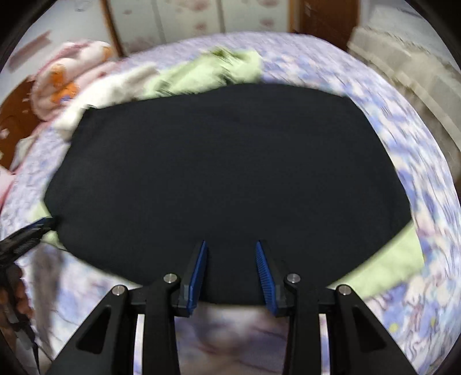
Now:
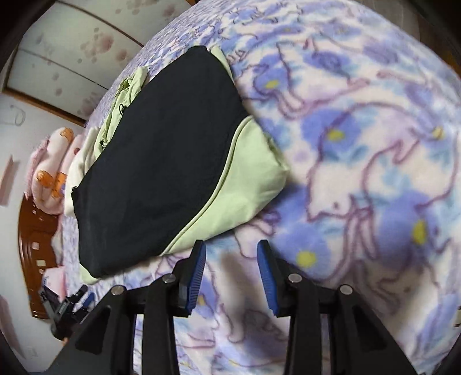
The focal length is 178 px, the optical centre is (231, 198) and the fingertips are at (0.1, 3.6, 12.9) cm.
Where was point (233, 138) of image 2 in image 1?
[392, 239]
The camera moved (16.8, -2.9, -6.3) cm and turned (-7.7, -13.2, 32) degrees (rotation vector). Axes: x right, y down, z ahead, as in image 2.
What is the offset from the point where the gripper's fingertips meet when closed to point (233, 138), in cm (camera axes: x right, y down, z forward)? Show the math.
Same point in image 1: (392, 239)
Lens distortion: too large to triangulate
Depth ≈ 13.2 cm
Right of the camera ≈ 0.2 cm
Down from the camera ≈ -4.6 cm
Offset = (right, down, depth) − fingertips = (0.2, -4.6, 13.2) − (0.1, 3.6, 12.9) = (0.1, -8.2, 0.3) cm
Between the fingers? no
